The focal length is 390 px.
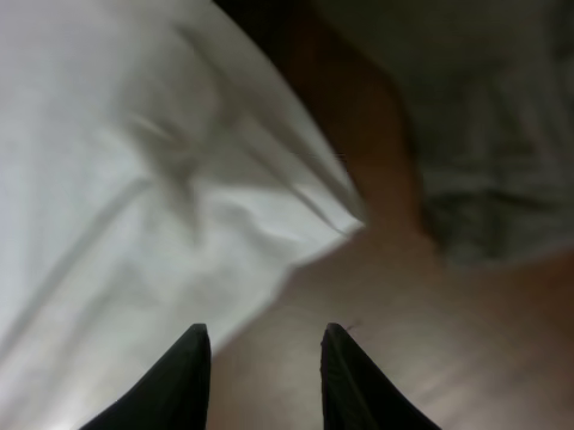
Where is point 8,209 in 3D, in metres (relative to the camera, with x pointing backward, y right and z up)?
(-0.180, -0.135, 0.003)

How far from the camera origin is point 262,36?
15.5cm

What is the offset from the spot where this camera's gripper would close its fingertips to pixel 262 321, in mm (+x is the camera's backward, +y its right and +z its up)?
(-84, -6, -15)

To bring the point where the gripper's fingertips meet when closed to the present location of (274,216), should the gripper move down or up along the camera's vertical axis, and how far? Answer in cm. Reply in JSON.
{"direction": "up", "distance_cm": 3.4}

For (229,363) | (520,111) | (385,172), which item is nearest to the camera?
(520,111)

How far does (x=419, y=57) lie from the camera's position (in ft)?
0.435

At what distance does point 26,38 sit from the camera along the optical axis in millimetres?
165

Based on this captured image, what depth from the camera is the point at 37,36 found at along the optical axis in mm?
164

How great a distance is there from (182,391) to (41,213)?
0.494ft

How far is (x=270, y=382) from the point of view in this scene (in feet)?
0.602

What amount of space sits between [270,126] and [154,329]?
0.364ft

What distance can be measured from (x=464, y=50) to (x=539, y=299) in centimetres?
10.7

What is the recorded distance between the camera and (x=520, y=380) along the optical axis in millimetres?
172

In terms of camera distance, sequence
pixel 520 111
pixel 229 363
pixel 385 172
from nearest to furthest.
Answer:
pixel 520 111, pixel 385 172, pixel 229 363

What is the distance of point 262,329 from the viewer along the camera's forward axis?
179 millimetres

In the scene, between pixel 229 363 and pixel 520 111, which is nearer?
pixel 520 111

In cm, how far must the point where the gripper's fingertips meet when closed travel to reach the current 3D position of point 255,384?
10.2

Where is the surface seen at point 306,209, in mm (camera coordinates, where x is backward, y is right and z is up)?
(-166, 8, 2)

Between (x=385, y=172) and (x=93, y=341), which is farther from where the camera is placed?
(x=93, y=341)

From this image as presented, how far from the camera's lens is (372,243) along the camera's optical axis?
167 millimetres

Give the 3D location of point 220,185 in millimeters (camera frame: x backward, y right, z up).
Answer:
(-169, -29, 13)

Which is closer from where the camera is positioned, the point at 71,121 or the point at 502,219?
the point at 502,219

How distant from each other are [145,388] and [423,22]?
0.421ft

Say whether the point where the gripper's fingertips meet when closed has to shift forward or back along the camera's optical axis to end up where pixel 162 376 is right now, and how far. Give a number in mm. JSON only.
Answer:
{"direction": "back", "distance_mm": 27}

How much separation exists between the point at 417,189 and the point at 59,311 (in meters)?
0.179

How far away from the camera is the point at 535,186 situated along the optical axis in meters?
0.136

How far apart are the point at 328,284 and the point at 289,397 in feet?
0.195
